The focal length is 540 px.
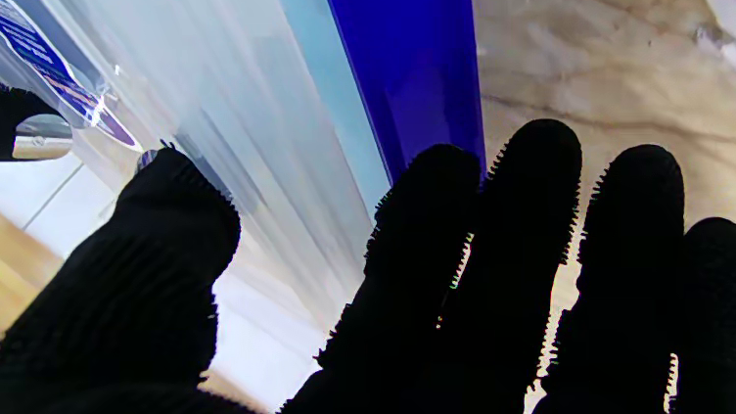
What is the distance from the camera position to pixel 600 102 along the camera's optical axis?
0.13 m

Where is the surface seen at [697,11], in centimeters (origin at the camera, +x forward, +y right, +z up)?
(9.7, 6.4, 3.8)

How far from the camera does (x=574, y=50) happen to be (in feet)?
0.40

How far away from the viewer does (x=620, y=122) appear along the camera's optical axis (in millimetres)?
131

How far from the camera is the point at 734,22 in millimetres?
94

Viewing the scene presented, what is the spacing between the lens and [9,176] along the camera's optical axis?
55.4cm

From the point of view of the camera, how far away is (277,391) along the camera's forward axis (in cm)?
45.5

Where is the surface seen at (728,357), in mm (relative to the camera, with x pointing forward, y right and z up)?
(87, 62, -26)

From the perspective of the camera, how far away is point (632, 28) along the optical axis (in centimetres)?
10.9

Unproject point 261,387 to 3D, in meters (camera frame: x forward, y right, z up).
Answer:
(0.458, -0.087, -0.150)

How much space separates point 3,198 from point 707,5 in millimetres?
613

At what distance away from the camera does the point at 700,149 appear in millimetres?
121

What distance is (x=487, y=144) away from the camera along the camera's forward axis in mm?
172
